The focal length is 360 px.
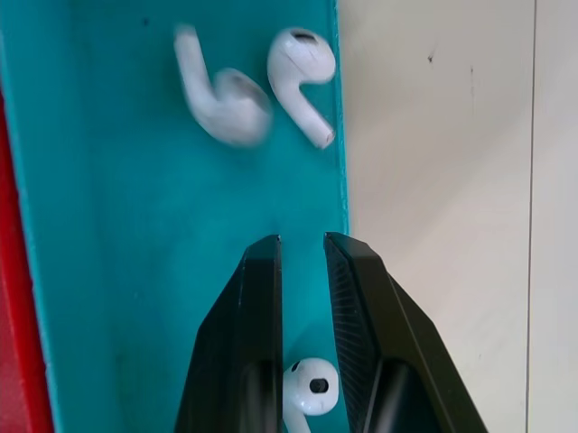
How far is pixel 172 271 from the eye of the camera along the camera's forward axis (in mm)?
113

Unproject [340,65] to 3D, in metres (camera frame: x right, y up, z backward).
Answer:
(0.021, 0.057, -0.131)

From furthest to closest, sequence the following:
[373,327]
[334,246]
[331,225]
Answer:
[331,225] > [334,246] > [373,327]

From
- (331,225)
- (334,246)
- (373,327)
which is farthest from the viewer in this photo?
(331,225)

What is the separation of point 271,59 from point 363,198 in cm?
6.3

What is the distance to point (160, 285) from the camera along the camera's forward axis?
0.111 meters

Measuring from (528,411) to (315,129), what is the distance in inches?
7.50

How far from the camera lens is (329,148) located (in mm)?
124

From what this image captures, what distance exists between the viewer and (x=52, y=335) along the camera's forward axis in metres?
0.079

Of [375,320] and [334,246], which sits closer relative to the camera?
[375,320]

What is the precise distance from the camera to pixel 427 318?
0.068m

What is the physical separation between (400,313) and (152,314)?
0.077 meters

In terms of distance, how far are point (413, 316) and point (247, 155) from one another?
7.1cm

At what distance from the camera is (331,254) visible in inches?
3.73

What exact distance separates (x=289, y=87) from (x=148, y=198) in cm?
5.7

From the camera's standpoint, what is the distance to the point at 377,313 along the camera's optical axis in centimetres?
6.4

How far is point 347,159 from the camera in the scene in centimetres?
13.9

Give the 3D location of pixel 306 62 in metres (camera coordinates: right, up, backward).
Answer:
(0.007, 0.049, -0.112)

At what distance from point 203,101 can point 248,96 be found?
1.3cm

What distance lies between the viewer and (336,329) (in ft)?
0.287

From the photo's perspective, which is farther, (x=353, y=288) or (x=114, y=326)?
(x=114, y=326)

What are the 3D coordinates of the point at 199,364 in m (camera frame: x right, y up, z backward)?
(-0.014, -0.025, -0.060)

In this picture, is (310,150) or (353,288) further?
(310,150)
